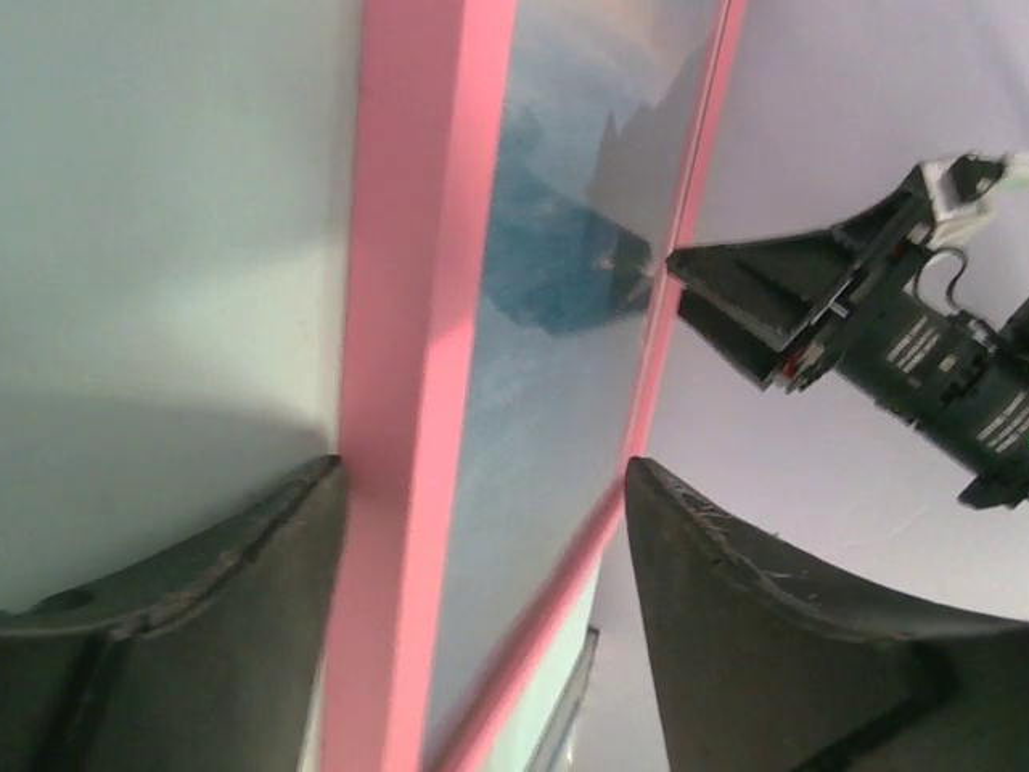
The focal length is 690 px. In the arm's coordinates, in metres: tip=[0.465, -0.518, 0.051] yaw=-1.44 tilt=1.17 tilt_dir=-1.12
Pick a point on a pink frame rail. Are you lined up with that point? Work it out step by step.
Pink frame rail: pixel (438, 41)
Where the gripper would land if lowered vertically: (440, 458)
Gap right in the picture ≈ 0.011 m
Gap up in the picture ≈ 0.082 m
Picture right, in the arm's axes = (cos(yaw), sin(yaw)) = (cos(-1.44), sin(-1.44)) = (0.130, -0.991)
Picture up, in the arm's axes = (-sin(yaw), cos(yaw)) = (0.991, 0.130)
Move = gap right × picture right + gap up × picture up = 0.011 × (0.130, -0.991) + 0.082 × (0.991, 0.130) = (0.083, 0.000) m
New position = tip + move = (0.465, -0.518) + (0.083, 0.000) = (0.548, -0.518) m
Length of the move = √(0.083² + 0.000²) = 0.083 m
Lined up (within 0.02 m)? 0.083 ≥ 0.02, so no
